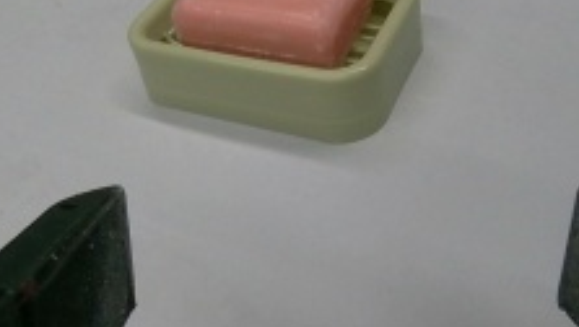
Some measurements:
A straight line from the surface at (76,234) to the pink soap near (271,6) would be 0.17 m long.
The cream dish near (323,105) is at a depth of 0.23 m.
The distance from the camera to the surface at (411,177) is 0.22 m.
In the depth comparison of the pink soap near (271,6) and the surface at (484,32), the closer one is the pink soap near (271,6).
